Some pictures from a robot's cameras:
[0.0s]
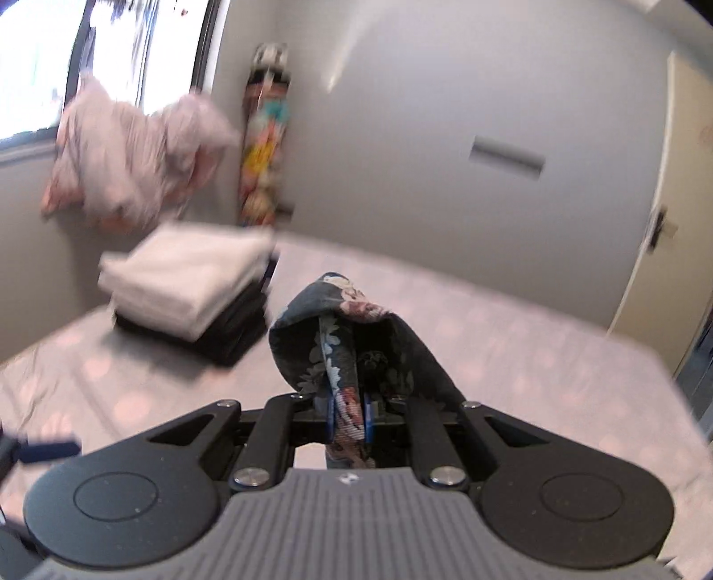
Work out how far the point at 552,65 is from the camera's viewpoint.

It's 1.11 m away.

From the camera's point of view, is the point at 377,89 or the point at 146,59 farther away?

Probably the point at 377,89.

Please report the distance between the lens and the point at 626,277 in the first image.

Its depth is about 1.23 m.

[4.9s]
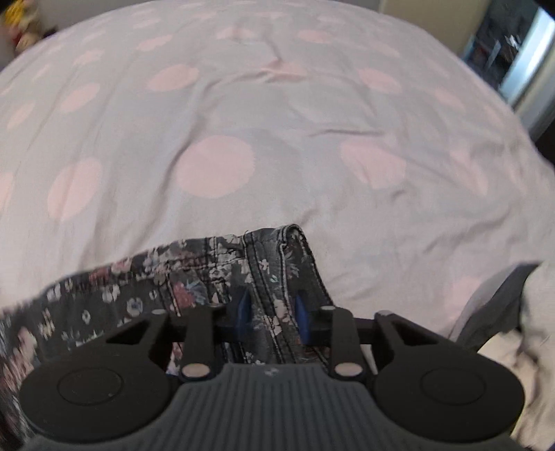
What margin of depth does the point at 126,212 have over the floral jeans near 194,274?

Roughly 0.02 m farther from the camera.

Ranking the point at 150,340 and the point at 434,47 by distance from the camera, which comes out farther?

It's the point at 434,47.

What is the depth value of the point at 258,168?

I'd say 0.17 m.

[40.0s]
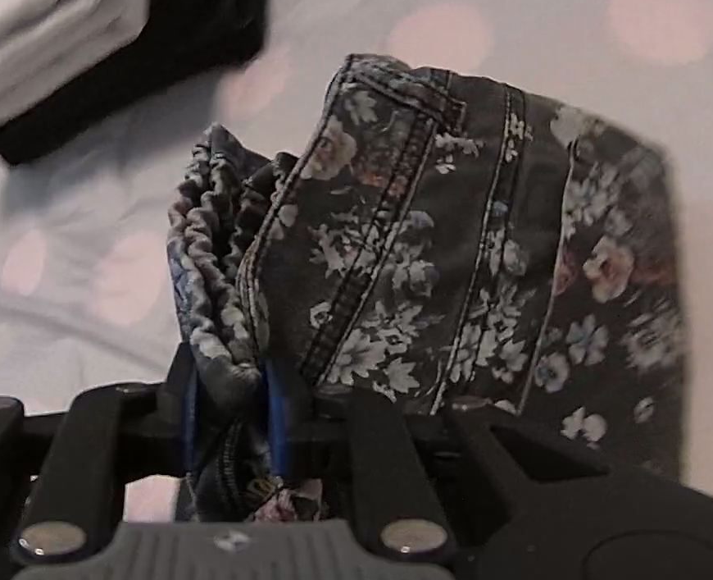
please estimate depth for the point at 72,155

It's roughly 0.52 m from the lens.

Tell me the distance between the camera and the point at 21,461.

It's 0.08 m away.

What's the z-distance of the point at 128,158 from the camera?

Close to 0.47 m.

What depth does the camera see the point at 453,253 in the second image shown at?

Close to 0.15 m.

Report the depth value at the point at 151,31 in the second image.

Its depth is about 0.30 m.

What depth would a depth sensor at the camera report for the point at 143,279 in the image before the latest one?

Close to 0.13 m.

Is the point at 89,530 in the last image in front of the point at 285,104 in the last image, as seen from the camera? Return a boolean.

True

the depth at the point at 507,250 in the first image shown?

1.57 m.

